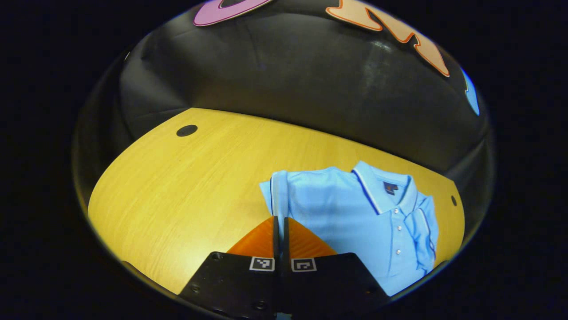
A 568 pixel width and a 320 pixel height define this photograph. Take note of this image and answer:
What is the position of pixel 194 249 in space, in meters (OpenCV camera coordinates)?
(-0.098, 0.109, 0.103)

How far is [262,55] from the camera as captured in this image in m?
0.20

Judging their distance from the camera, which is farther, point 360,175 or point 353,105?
point 353,105

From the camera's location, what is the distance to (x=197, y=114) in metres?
0.33

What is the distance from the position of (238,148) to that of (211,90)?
215 millimetres

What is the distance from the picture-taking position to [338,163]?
0.24 meters

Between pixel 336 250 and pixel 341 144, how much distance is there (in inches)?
9.29

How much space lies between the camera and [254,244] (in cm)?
8.6

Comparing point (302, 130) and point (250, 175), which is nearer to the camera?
point (250, 175)

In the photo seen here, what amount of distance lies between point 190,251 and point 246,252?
0.09 meters

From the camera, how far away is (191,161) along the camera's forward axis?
0.20 meters

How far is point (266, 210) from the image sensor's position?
0.16 meters

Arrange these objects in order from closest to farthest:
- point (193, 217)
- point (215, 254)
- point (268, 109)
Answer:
point (215, 254)
point (193, 217)
point (268, 109)

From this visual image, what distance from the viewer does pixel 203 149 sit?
8.81 inches

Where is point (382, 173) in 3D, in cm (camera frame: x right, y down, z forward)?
(18.6, 2.5, 21.8)

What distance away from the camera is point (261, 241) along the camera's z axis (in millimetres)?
91

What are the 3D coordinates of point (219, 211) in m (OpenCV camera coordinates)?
(-0.074, 0.066, 0.144)

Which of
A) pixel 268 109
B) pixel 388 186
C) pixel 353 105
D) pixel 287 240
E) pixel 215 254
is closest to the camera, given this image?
pixel 215 254

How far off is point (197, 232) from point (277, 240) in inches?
3.83

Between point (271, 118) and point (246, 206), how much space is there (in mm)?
248

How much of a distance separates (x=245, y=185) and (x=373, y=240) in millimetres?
194

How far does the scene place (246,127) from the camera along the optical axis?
294mm

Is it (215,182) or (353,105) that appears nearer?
(215,182)
